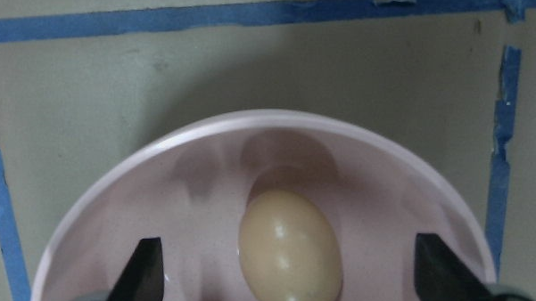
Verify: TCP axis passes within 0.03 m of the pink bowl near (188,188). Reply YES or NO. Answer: NO
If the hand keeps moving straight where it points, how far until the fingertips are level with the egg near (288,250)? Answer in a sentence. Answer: Measured along the approach axis, the fingertips are short of the egg near (288,250) by 7 mm.
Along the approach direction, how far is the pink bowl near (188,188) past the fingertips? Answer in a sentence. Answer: Looking down the gripper's axis, the fingertips are behind the pink bowl near (188,188) by 23 mm.
